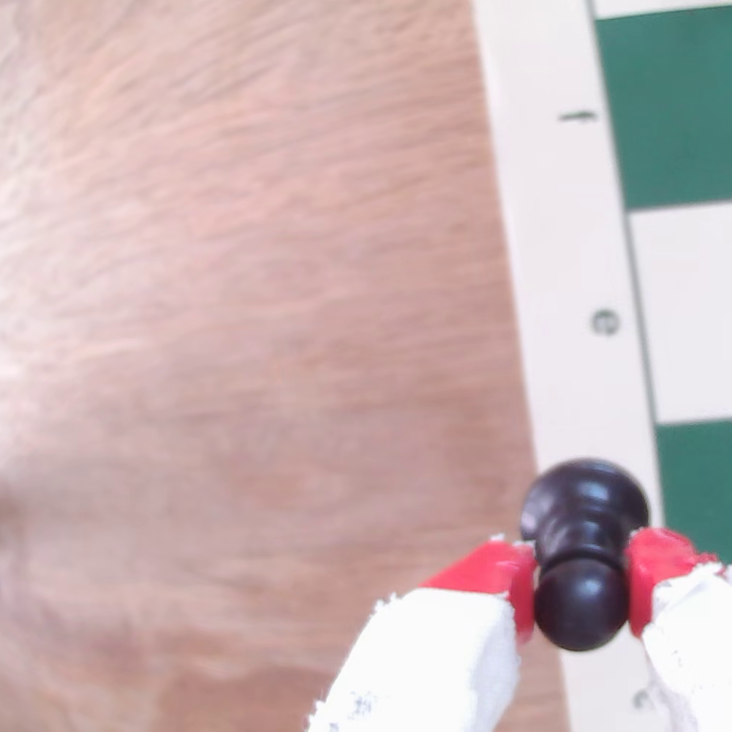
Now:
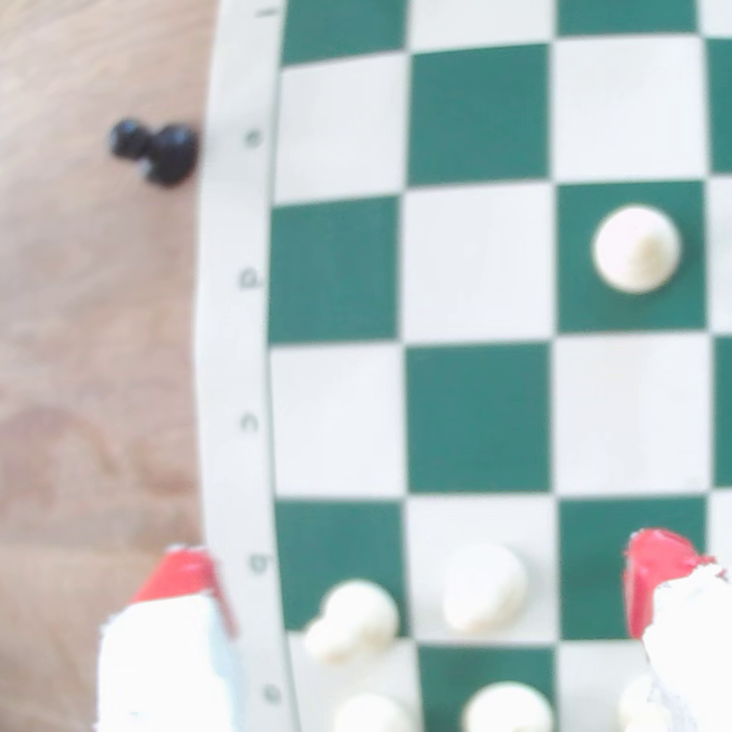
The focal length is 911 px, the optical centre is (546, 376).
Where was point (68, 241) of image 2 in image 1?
[292, 457]
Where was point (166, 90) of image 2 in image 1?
[425, 237]
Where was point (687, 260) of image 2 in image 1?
out of view
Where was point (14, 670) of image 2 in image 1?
out of view
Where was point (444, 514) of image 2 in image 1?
out of view
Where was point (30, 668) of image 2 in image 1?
out of view
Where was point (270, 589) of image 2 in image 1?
out of view
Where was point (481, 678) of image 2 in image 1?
out of view
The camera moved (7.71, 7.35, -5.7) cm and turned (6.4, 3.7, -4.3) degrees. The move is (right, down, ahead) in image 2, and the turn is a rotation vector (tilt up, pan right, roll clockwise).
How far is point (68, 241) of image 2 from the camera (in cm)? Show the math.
In image 1: (292, 457)
Lens distortion: too large to triangulate
Estimated depth ~ 23.4 cm
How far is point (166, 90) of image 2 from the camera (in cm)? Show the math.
In image 1: (425, 237)
Lens distortion: too large to triangulate
Estimated depth ~ 22.9 cm
